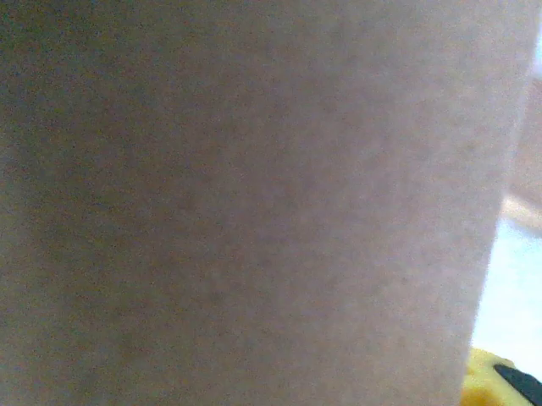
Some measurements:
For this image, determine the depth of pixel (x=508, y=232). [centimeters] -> about 38.6cm
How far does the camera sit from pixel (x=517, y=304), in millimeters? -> about 383mm
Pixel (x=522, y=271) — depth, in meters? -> about 0.389m
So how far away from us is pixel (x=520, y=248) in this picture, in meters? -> about 0.390m
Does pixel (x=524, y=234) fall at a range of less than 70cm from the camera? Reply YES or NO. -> YES
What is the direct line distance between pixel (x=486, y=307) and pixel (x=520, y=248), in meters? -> about 0.087m
